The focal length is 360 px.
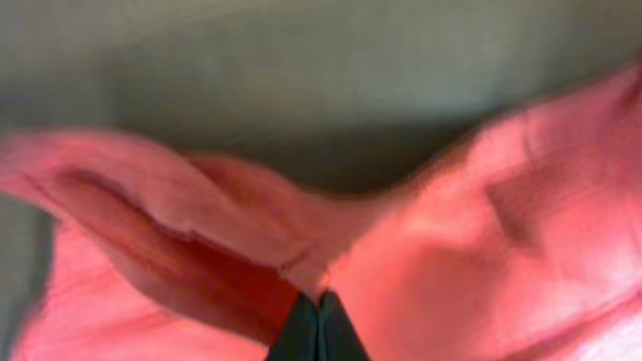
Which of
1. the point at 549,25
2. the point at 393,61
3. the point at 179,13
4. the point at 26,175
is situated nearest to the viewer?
the point at 26,175

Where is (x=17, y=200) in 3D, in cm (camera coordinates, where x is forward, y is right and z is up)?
(22.8, -19.6, -1.3)

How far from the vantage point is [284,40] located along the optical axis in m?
0.26

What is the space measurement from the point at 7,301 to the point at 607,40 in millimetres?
522

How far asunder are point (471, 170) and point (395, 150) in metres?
0.07

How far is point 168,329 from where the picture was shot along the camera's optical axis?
24.7 cm

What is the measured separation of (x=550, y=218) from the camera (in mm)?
315

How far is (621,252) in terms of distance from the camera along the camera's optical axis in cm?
33.4

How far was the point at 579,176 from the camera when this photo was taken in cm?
32.2

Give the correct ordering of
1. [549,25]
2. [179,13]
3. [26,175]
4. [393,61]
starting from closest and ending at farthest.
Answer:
1. [26,175]
2. [179,13]
3. [393,61]
4. [549,25]

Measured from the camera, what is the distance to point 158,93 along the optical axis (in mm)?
246

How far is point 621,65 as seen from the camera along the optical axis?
0.33m

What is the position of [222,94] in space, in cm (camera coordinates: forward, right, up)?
(25.5, -7.1, 6.1)

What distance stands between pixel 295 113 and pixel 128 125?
11.5cm

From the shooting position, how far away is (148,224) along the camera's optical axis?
23.6 cm

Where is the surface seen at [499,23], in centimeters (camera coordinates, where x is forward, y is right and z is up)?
(30.3, 15.3, 13.5)

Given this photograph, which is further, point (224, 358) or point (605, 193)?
point (605, 193)

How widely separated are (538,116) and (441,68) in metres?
0.10

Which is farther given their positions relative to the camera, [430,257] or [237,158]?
[430,257]

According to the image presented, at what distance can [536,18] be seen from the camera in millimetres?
311

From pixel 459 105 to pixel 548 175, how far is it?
0.349 feet

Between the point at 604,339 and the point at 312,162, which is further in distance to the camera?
the point at 604,339

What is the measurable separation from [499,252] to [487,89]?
140 mm
